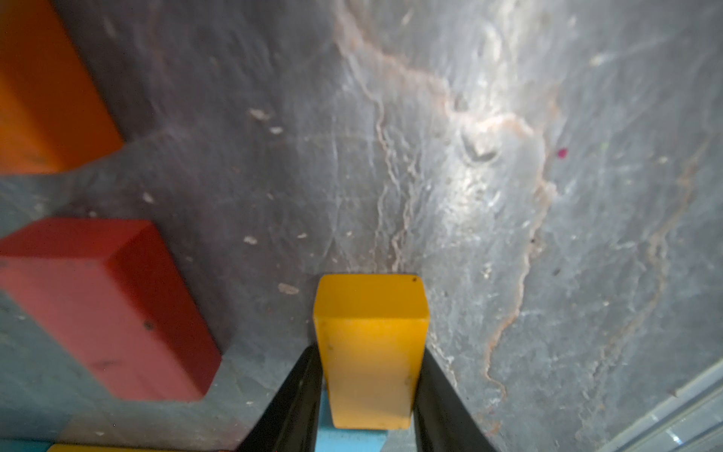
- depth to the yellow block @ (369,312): 6.5 centimetres
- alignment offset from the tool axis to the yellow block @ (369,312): right 0.1 centimetres; up 3.9 centimetres
